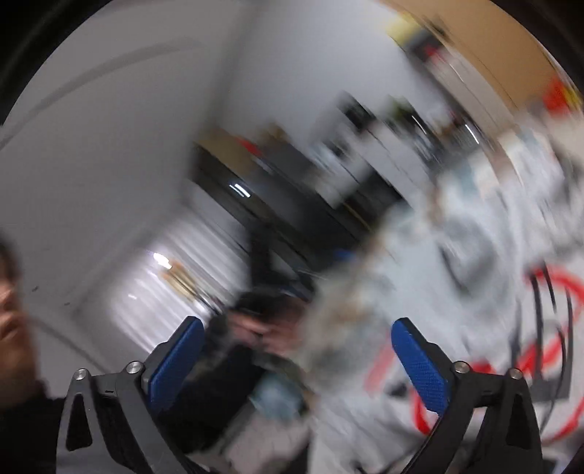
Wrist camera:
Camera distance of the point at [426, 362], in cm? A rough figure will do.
~7 centimetres

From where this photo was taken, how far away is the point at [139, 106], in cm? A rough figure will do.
~131 centimetres

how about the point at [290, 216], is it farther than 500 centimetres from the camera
no

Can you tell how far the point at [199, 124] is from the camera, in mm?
~2307 millimetres

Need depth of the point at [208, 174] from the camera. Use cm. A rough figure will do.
~280 centimetres

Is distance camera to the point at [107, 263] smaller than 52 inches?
no

